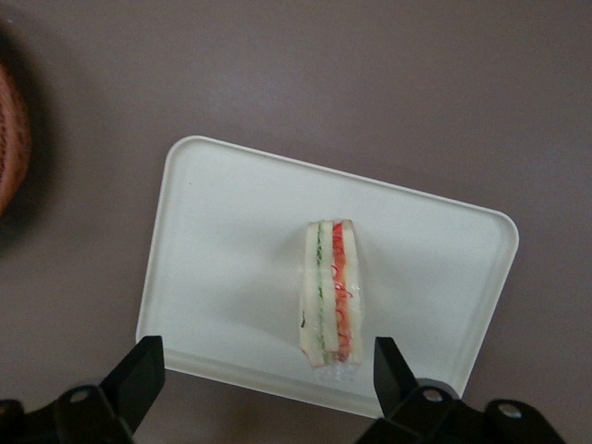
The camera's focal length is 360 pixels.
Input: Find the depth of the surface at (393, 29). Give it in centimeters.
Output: 35 centimeters.
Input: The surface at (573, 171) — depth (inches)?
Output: 15 inches.
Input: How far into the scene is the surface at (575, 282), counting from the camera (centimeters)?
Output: 39 centimeters.
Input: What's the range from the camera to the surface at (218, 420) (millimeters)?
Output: 432 millimeters.
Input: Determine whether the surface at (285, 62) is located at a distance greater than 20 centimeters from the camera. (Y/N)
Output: Y.
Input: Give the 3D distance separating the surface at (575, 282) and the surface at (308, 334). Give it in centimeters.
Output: 30 centimeters.
